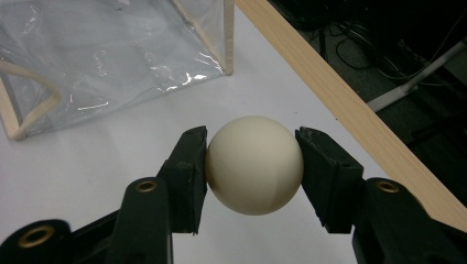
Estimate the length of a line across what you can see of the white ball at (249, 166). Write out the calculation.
Actual size ≈ 3.5 cm
Opposite edges: (206, 166), (302, 166)
Size in the image = 302 - 206 = 96 px
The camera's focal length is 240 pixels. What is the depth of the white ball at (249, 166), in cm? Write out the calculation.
Distance = focal length * actual size / size in the image = 240 * 3.5 / 96 = 8.8 cm
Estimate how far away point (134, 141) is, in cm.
24.9
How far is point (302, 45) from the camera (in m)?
0.425
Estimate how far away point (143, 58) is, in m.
0.307
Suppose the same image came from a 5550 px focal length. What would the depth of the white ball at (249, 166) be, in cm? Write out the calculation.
Distance = focal length * actual size / size in the image = 5550 * 3.5 / 96 = 202.3 cm
